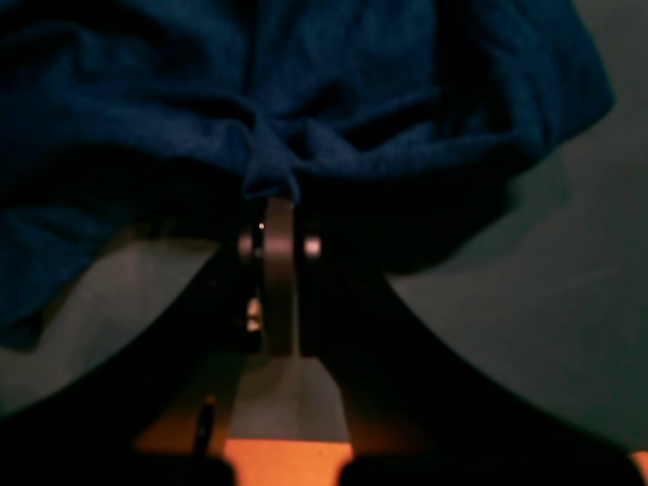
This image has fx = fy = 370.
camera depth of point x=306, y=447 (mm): 154
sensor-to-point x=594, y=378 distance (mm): 131
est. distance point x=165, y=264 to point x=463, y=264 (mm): 111
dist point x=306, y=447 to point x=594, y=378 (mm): 108
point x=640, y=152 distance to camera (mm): 120
